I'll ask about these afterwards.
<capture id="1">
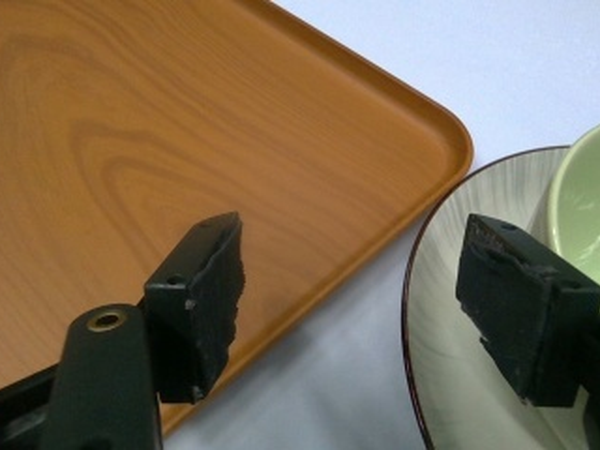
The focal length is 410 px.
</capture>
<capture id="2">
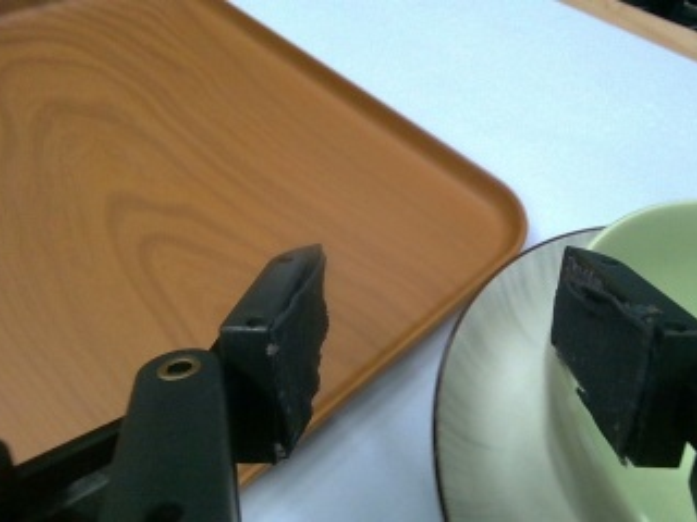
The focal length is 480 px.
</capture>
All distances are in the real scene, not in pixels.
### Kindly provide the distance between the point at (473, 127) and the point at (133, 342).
approx. 209 mm

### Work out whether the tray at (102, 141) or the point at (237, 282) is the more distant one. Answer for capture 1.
the tray at (102, 141)

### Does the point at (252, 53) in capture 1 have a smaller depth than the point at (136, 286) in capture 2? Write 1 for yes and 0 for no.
0

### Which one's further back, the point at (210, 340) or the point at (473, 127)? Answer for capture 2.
the point at (473, 127)

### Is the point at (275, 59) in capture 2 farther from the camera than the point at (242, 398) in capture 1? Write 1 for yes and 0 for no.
1

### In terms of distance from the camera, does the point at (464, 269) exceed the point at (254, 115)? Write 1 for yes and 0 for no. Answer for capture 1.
0

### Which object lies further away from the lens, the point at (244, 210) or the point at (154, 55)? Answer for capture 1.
the point at (154, 55)

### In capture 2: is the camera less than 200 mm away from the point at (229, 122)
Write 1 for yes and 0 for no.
0

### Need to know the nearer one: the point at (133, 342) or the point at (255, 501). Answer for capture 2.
the point at (255, 501)

